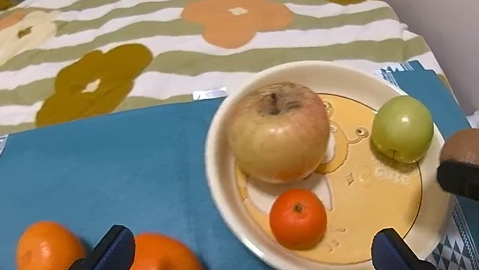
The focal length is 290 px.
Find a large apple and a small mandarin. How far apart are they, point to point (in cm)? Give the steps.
Large apple: at (278, 132), depth ≈ 17.6 cm
Small mandarin: at (298, 218), depth ≈ 17.5 cm
Difference in the image plane ≈ 5.5 cm
Depth difference = 17.6 − 17.5 = 0.1 cm
Total distance = √(difference in the image plane² + depth difference²) = √(5.5² + 0.1²) = 5.5 cm
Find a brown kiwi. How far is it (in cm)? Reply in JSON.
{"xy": [474, 148], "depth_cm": 13.6}
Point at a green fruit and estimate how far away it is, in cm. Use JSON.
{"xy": [402, 127], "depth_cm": 20.5}
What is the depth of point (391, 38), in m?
0.629
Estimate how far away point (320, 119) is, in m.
0.184
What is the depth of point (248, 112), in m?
0.187
